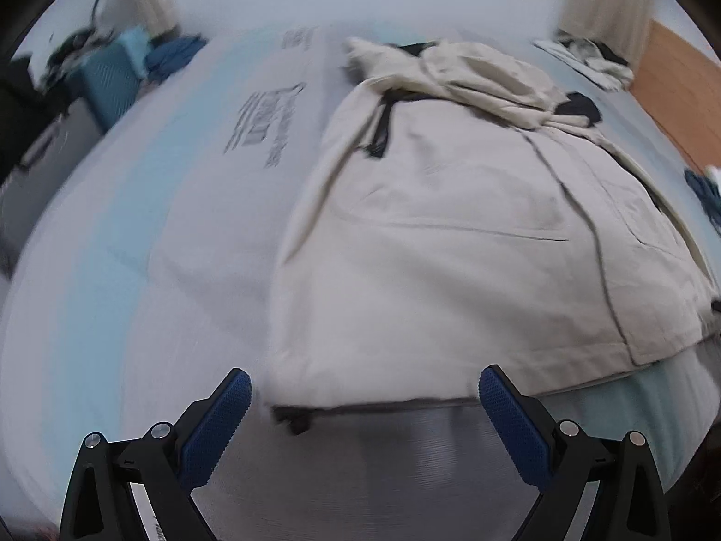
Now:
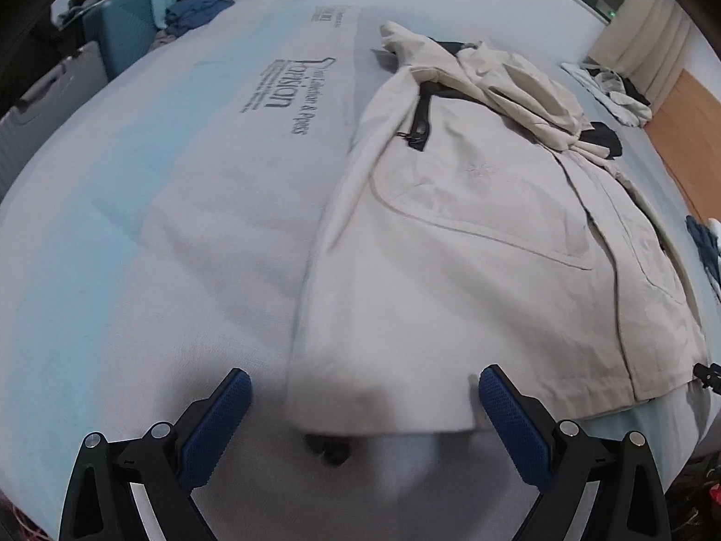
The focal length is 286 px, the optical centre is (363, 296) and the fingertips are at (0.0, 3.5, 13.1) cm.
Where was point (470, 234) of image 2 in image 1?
[426, 228]
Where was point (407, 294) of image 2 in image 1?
[364, 290]
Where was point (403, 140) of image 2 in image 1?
[363, 152]
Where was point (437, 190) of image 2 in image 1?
[394, 192]
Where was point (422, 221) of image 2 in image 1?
[378, 225]
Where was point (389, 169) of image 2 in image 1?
[347, 183]
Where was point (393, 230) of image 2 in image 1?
[350, 237]
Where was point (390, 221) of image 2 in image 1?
[347, 230]
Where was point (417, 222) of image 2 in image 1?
[373, 226]
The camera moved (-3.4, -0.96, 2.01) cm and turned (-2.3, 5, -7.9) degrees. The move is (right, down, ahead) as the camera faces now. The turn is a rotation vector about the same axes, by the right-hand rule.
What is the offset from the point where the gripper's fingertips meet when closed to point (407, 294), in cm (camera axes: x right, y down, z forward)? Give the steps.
In image 1: (364, 290)
Lens distortion: small
With the camera's turn undone = (364, 290) rotated by (2.3, -5, 7.9) degrees = (341, 277)
Parallax in x = 341 − 407 = -66 px
Pixels from centre = 341 − 363 = -22 px
Depth = (focal length × move right − pixels from centre × move ahead) / parallax = (286 × (-3.4) − (-22) × 2.01) / (-66) = (-972.4 − (-44.22)) / (-66) = -928.18 / (-66) = 14.1 cm
Right of the camera = (x − centre x) × depth / focal length = (407 − 363) × 14.1 / 286 = 2.2 cm
Down from the camera = (y − centre y) × depth / focal length = (294 − 296) × 14.1 / 286 = -0.1 cm
From the fingertips = (right, down, depth) − fingertips = (2.2, -0.1, 14.1) − (0.0, 3.5, 13.1) = (2.2, -3.6, 1.0) cm
Between the fingers? no
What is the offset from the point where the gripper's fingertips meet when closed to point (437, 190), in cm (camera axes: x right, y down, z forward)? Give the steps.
In image 1: (394, 192)
Lens distortion: small
With the camera's turn undone = (394, 192) rotated by (2.3, -5, 7.9) degrees = (384, 183)
Parallax in x = 384 − 437 = -53 px
Pixels from centre = 384 − 363 = 21 px
Depth = (focal length × move right − pixels from centre × move ahead) / parallax = (286 × (-3.4) − 21 × 2.01) / (-53) = (-972.4 − 42.21) / (-53) = -1014.61 / (-53) = 19.1 cm
Right of the camera ≈ 5.4 cm
Down from the camera ≈ -7.7 cm
From the fingertips = (right, down, depth) − fingertips = (5.4, -7.7, 19.1) − (0.0, 3.5, 13.1) = (5.4, -11.2, 6.0) cm
Between the fingers? no
